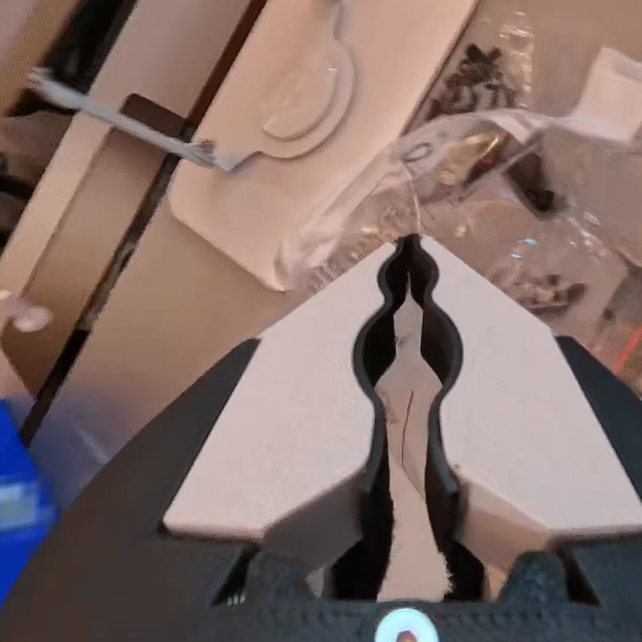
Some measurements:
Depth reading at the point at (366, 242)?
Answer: Looking through the camera, the point at (366, 242) is about 18.9 cm away.
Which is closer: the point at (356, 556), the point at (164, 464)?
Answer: Checking the point at (356, 556) against the point at (164, 464), the one with less depth is the point at (164, 464).
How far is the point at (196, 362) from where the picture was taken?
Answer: Seen from the camera, the point at (196, 362) lies at a depth of 35.0 cm.
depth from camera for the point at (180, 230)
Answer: The z-distance from the camera to the point at (180, 230) is 38.7 cm.
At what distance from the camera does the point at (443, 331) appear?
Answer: The depth at the point at (443, 331) is 9.7 cm.
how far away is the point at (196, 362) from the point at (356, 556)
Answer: A string stretched from the point at (356, 556) to the point at (196, 362) would measure 16.4 cm.
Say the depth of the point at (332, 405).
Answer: The point at (332, 405) lies at roughly 8.3 cm from the camera.
